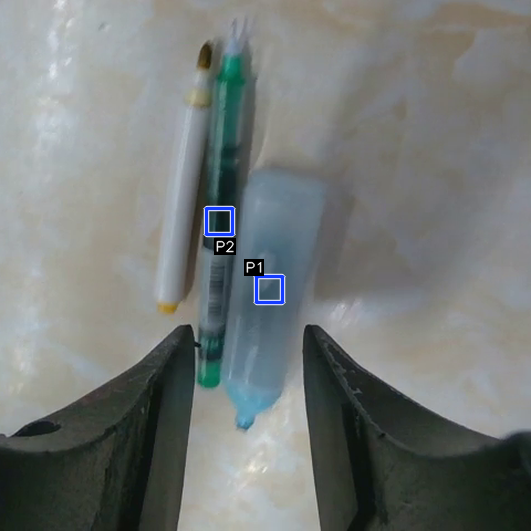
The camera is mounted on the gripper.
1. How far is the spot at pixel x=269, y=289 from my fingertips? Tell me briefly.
Approximately 0.6 inches.
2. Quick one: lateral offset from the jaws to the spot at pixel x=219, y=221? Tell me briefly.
About 0.4 inches left.
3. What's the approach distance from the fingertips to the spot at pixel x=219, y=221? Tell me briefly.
1.0 inches from the fingertips.
